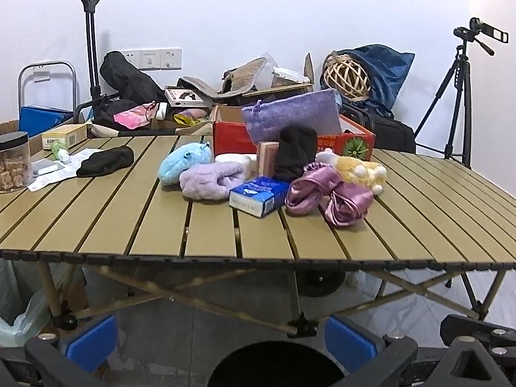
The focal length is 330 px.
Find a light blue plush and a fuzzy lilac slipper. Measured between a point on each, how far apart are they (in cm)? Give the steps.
Light blue plush: pixel (184, 163), depth: about 45.3 cm
Fuzzy lilac slipper: pixel (214, 179), depth: about 42.5 cm
Gap across the image: about 5.1 cm
Depth gap = 45.3 - 42.5 = 2.8 cm
Straight-line distance = sqrt(gap across the image^2 + depth gap^2) = sqrt(5.1^2 + 2.8^2) = 5.8 cm
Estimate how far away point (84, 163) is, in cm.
57.0
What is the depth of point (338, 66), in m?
1.09
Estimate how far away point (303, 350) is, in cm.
51.0
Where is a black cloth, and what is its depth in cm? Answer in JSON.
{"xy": [106, 160], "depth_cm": 55.6}
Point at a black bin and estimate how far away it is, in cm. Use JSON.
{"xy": [274, 371], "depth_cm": 54.8}
